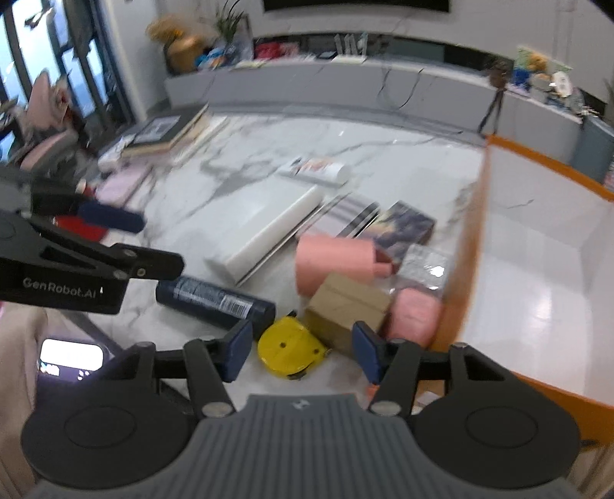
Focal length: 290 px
I'm about to grab the yellow tape measure @ 290,351. How wide is it? [centimeters]
Answer: About 5.0 cm
Which is at less depth: the long white box @ 264,233 or the phone @ 71,359?
Answer: The phone
Which sits closer to the camera, the pink roll @ 331,261 or the brown carton @ 345,307, in this frame?
Answer: The brown carton
